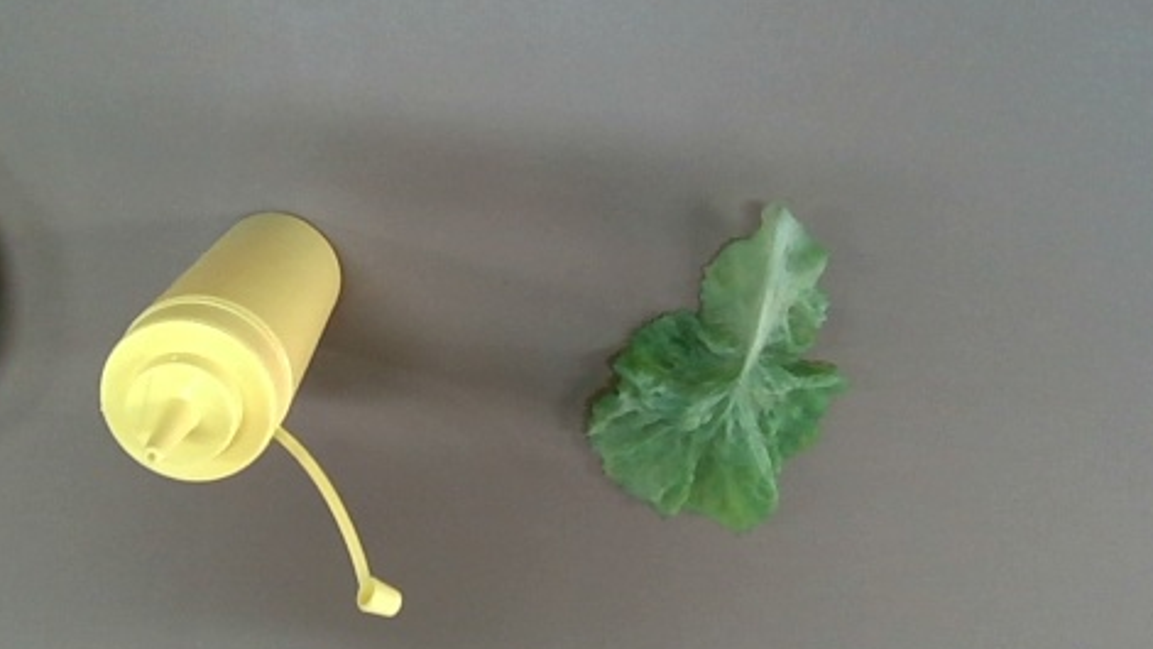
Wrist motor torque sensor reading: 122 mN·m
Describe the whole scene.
A yellow squeeze bottle with a pointed nozzle and a dangling cap stands on the left of a plain grey-brown surface. A crinkled green leaf that looks like lettuce lies to the right of it. Part of something dark shows at the left edge.

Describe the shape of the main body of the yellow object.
Its main body is a rounded cylinder.

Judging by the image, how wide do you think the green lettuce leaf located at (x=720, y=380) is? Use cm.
Probably around 10.4 cm.

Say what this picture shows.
It shows a yellow squeeze bottle and a green, lettuce-like leaf on a plain grey-brown surface.

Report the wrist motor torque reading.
The wrist motor torque reads 122 mN·m.

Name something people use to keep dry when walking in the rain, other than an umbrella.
A raincoat

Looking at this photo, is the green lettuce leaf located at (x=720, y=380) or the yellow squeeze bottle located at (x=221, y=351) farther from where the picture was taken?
The green lettuce leaf sits farther back.

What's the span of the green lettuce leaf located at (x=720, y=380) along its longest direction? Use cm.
My estimate is 16.1 cm.

